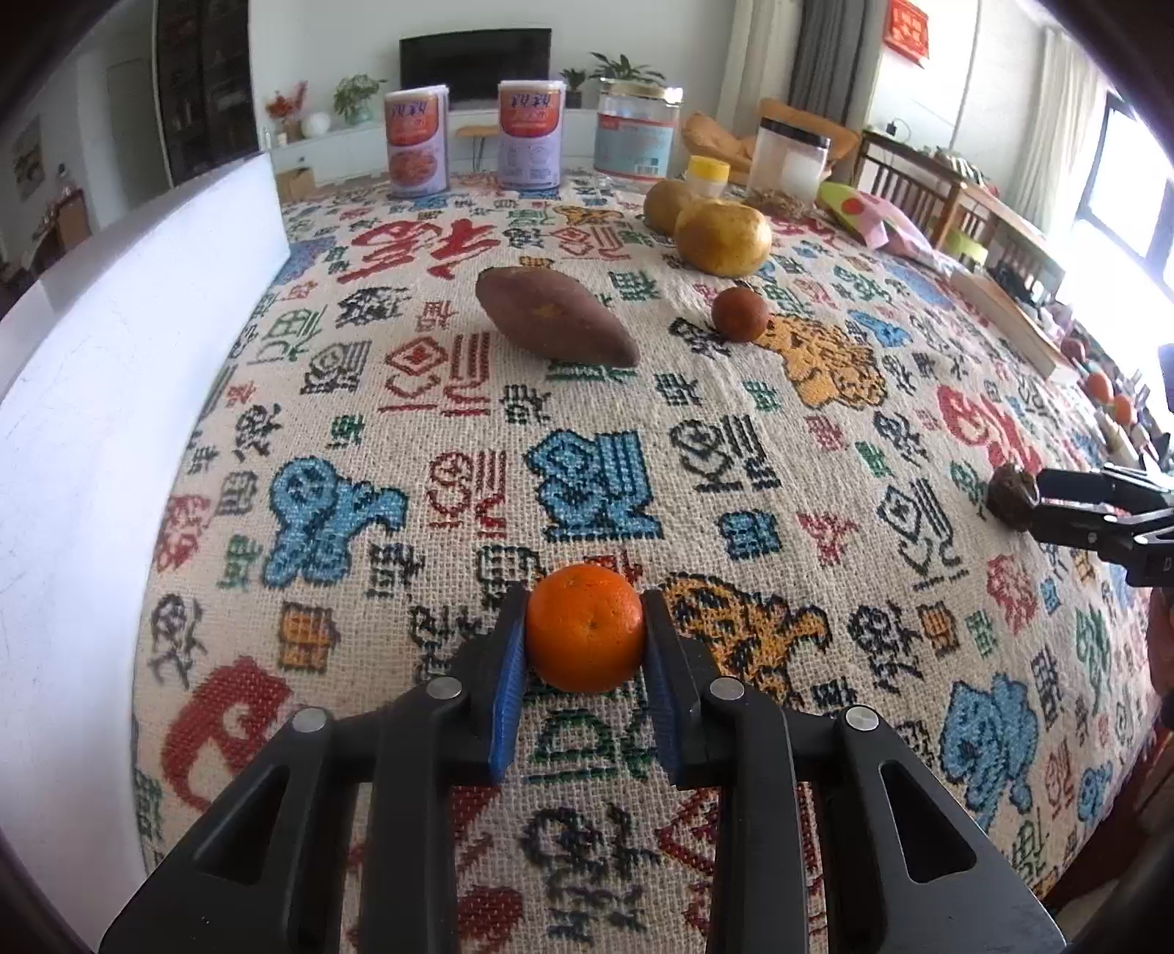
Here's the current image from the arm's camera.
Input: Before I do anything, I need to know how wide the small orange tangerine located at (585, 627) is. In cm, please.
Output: roughly 2.7 cm
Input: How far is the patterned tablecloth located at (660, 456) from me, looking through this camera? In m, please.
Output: roughly 0.169 m
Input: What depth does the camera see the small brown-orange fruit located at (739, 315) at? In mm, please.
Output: roughly 210 mm
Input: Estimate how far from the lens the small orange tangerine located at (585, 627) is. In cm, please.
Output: roughly 9.8 cm
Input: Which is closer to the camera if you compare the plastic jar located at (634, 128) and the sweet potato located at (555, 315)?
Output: the sweet potato
